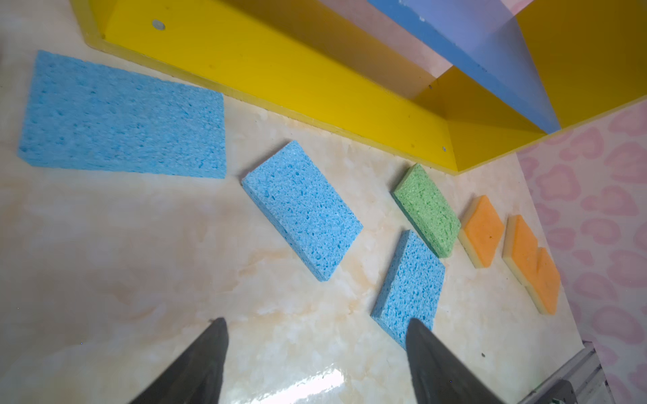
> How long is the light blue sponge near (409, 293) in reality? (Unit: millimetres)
about 119mm
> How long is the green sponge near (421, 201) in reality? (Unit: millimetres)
about 117mm
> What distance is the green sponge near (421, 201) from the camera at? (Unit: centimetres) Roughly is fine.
about 31cm
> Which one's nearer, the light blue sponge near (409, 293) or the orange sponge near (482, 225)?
the light blue sponge
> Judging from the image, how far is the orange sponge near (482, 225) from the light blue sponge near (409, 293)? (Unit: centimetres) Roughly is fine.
about 21cm
